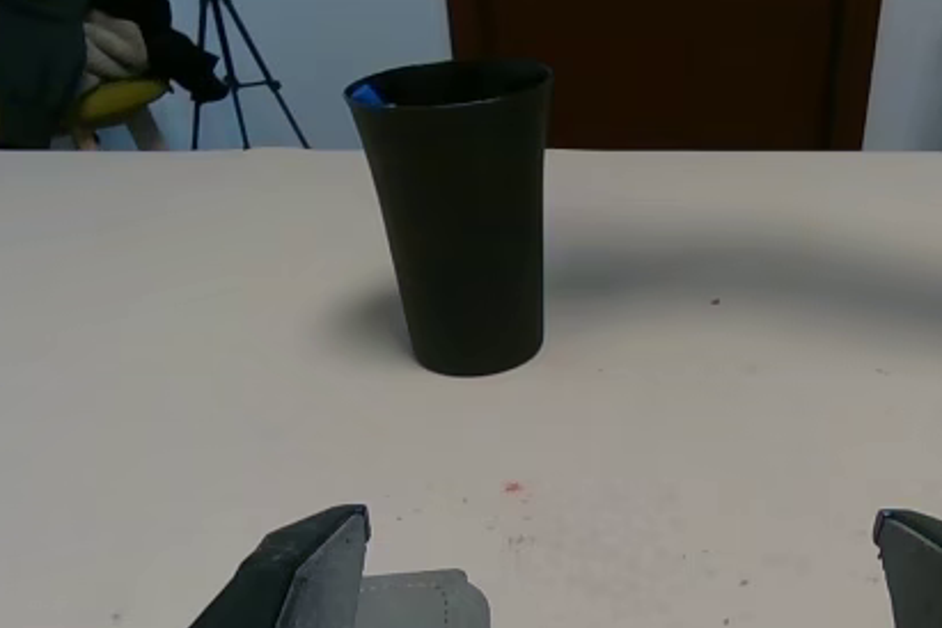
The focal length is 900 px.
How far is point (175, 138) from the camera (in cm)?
217.7
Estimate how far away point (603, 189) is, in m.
0.582
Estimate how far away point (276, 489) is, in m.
0.327
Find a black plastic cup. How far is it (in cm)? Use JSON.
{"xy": [452, 131], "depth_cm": 31.9}
